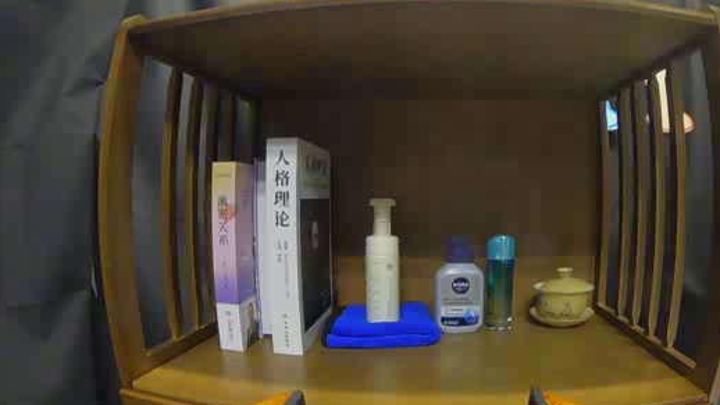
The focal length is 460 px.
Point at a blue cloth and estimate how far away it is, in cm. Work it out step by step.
Position in the image: (359, 334)
Edge pixels: (332, 327), (434, 322)
Span in pixels = sqrt((434 - 332)^2 + (327 - 322)^2) = 102 px
Physical span ≈ 12.1 cm
Distance from the camera = focal length * physical span / span in pixels = 460 * 12.1 / 102 = 54.6 cm
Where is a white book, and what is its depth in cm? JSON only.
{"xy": [298, 163], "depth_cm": 47.2}
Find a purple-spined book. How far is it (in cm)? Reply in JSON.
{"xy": [230, 195], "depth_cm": 45.9}
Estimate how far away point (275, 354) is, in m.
0.47
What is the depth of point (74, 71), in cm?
76.7
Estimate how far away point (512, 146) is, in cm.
67.0
